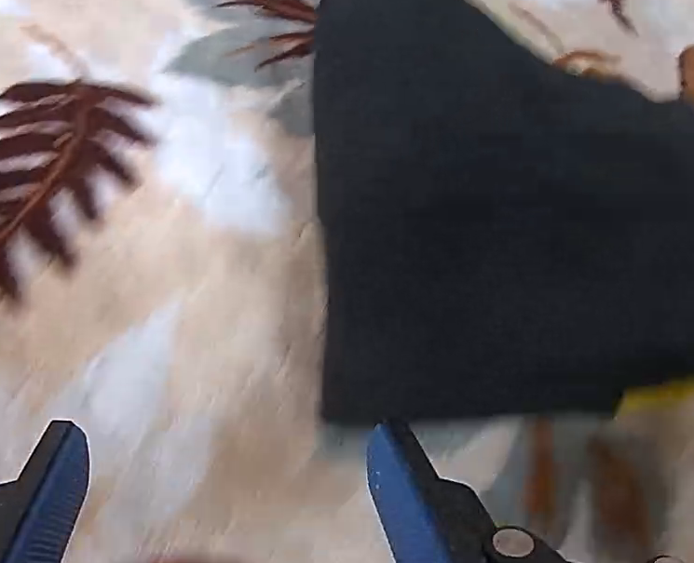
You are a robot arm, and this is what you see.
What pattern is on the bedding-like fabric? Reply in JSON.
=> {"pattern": "leaves"}
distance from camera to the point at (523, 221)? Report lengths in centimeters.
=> The depth is 16.6 cm.
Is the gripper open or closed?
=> It's open.
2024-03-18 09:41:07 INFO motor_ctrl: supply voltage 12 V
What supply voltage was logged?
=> The logged supply voltage was 12 V.
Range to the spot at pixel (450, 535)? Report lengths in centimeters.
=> Estimated at 8.3 cm.
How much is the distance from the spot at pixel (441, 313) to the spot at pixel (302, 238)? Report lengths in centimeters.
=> My estimate is 6.1 cm.
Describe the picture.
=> A gripper with blue-faced fingers is above a pale fabric with a leaf print, where a dark piece of cloth lies with a bit of yellow beside it.
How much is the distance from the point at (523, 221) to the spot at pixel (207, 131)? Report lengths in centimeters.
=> 11.3 cm or so.
